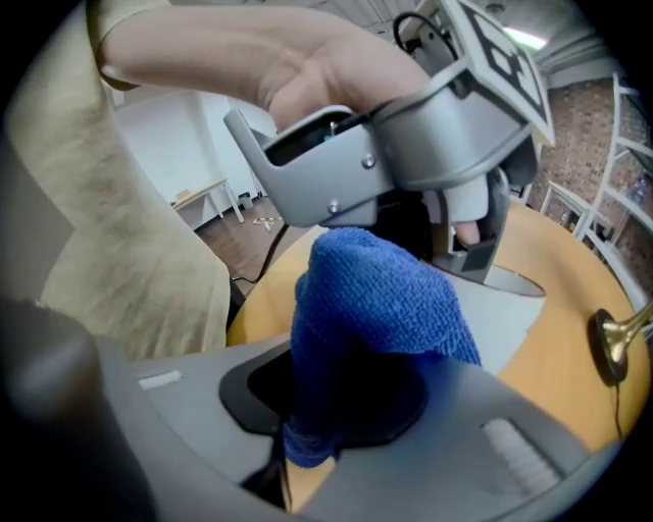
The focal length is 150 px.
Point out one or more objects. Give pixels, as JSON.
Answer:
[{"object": "blue cloth", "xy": [380, 303]}, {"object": "mug", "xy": [502, 319]}]

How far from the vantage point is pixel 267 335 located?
163 millimetres

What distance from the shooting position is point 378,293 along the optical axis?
2.23 inches

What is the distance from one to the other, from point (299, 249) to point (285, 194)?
9.69 inches

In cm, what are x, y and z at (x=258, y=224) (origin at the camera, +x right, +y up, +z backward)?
(-112.4, 52.2, -239.6)

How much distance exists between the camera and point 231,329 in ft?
0.583

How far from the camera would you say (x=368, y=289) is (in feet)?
0.188

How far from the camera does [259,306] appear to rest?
0.650 ft

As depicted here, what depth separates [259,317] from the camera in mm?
184

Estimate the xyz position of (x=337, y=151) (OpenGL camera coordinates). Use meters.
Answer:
(0.003, 0.032, -0.041)

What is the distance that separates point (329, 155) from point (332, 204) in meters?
0.015

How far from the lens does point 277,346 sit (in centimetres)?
7.7

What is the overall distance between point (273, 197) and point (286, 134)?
23 millimetres

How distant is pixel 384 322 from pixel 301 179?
0.193 feet

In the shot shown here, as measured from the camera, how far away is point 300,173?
0.045m
